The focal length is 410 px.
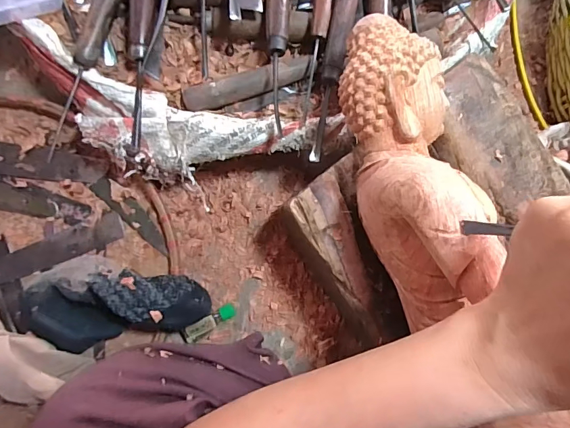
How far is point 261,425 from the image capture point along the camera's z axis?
0.719 feet

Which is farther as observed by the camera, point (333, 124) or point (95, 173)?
point (95, 173)

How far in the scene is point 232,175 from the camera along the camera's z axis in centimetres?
39.5

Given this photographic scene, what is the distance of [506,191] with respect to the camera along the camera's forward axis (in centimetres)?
31.3

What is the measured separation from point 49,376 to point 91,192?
6.16 inches

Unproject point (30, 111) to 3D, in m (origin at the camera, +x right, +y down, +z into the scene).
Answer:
(-0.217, -0.089, 0.378)

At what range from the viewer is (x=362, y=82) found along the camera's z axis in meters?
0.255

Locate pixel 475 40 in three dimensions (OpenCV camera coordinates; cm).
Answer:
(16.3, -14.8, 33.5)

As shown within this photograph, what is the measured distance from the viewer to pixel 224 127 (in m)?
0.326

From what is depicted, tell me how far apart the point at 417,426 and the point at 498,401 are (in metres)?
0.037

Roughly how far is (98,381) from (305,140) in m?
0.232

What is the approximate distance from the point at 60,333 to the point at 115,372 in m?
0.081

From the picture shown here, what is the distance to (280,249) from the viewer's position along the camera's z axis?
0.395 meters

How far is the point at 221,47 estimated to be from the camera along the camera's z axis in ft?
1.162

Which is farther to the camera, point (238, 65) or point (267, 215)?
point (267, 215)

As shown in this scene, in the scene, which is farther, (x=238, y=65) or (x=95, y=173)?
(x=95, y=173)

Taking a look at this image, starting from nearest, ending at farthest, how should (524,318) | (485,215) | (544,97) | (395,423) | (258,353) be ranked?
(524,318), (395,423), (485,215), (258,353), (544,97)

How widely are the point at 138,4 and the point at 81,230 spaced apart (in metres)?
0.199

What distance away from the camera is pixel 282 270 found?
0.396 m

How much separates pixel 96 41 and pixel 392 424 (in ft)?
1.050

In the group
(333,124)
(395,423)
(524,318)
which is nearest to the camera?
(524,318)

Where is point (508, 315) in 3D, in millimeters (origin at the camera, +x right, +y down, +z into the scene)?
(94, 43, 164)

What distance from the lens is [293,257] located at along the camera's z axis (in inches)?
15.56
